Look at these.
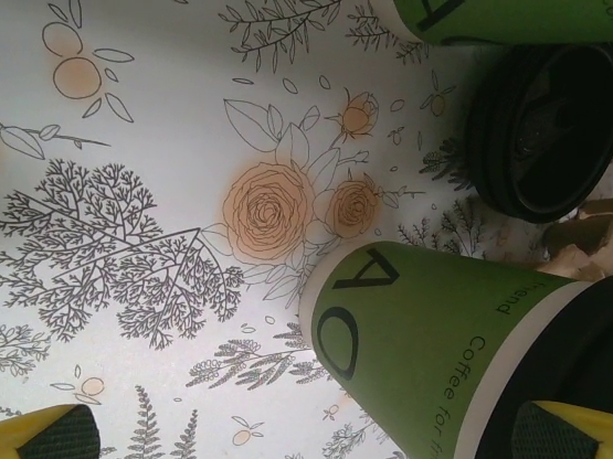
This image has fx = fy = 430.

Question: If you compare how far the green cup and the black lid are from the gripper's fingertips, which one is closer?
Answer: The green cup.

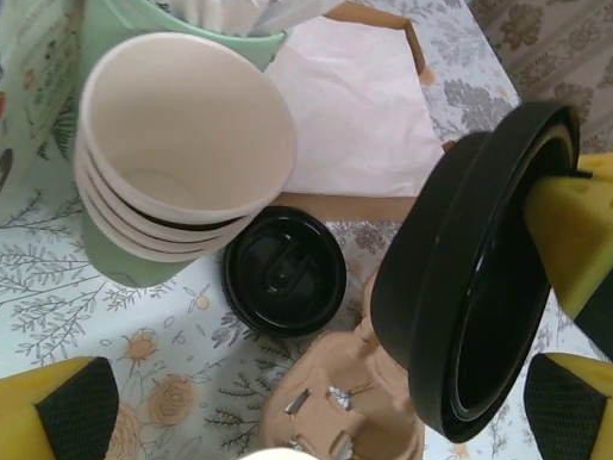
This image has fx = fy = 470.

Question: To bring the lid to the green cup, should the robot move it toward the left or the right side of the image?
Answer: Left.

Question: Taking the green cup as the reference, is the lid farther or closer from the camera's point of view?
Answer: Farther.

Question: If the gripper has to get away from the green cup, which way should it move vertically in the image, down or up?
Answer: Down.

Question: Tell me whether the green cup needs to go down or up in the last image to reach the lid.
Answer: Down.

